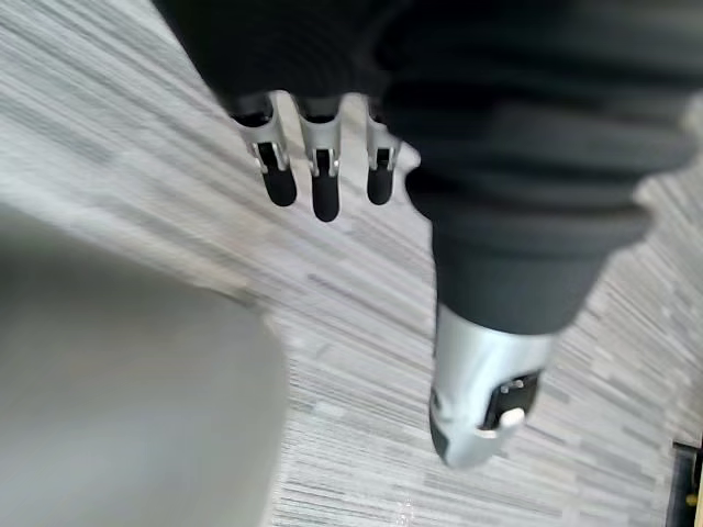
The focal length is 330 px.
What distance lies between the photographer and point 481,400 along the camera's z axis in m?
0.065

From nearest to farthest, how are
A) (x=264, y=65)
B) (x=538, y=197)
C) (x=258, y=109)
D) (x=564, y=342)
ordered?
(x=538, y=197), (x=264, y=65), (x=258, y=109), (x=564, y=342)

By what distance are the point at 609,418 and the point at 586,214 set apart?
135.9cm

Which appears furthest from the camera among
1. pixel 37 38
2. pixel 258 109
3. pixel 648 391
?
pixel 648 391

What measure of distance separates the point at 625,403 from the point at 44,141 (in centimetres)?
161.1

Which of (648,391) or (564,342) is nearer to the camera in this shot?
(564,342)

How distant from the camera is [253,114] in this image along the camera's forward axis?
13.5 centimetres

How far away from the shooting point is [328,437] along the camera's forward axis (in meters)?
0.627

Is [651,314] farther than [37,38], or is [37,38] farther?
[651,314]

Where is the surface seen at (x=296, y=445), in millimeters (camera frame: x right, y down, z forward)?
(-117, 313, 594)

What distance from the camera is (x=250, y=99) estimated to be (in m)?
0.119

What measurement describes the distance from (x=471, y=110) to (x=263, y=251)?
0.578 metres

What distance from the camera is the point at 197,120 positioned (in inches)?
21.76

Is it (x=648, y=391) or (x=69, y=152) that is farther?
(x=648, y=391)

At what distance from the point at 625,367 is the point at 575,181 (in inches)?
56.77

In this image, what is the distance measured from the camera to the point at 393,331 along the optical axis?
71.4 centimetres

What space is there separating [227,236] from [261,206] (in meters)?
0.080

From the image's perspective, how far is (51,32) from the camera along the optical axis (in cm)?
46.8

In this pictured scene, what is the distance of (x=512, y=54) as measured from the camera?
0.127 feet

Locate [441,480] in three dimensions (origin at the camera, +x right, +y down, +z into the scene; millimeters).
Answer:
(176, 467, 739)

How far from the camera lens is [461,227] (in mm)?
53

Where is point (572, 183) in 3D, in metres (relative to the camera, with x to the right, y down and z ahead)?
(0.029, -0.012, 0.046)

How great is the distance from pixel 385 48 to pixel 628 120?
0.043m
